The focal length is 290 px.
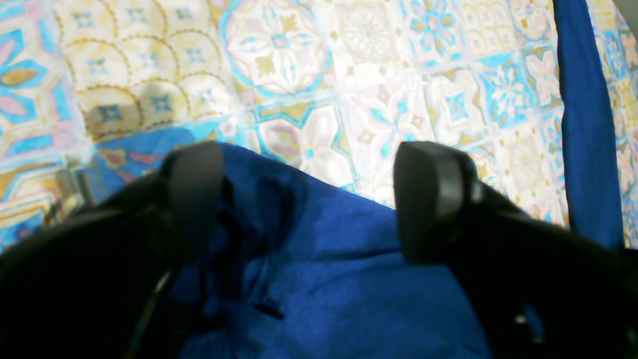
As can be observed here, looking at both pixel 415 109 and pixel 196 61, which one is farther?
pixel 415 109

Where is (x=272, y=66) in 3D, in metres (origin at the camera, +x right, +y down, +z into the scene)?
(-0.035, -0.084, 0.218)

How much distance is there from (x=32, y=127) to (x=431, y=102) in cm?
30.1

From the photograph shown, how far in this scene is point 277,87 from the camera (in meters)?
0.218

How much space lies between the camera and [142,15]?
18.3cm

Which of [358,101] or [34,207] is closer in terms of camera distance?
[34,207]

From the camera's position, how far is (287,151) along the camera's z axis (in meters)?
0.218

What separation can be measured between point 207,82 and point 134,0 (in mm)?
65

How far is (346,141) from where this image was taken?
0.240m

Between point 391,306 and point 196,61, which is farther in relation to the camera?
point 391,306

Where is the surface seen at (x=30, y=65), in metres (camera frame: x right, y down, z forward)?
(-0.160, -0.064, 0.158)

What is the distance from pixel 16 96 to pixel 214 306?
0.159 metres

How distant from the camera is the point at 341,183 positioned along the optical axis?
9.21 inches

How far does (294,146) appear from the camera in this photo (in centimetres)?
22.0

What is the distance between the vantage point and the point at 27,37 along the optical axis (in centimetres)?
15.8

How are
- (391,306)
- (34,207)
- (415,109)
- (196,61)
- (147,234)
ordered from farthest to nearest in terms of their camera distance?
1. (415,109)
2. (391,306)
3. (196,61)
4. (34,207)
5. (147,234)

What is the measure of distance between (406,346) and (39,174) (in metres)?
0.270

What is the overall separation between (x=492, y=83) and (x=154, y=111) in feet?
1.117

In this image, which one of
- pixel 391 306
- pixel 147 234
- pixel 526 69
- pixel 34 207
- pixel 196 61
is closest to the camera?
pixel 147 234

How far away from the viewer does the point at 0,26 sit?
15.4cm

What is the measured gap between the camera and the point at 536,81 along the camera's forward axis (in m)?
0.367

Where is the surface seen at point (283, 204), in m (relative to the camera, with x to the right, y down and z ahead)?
(-0.024, 0.017, 0.201)

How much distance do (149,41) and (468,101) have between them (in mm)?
295
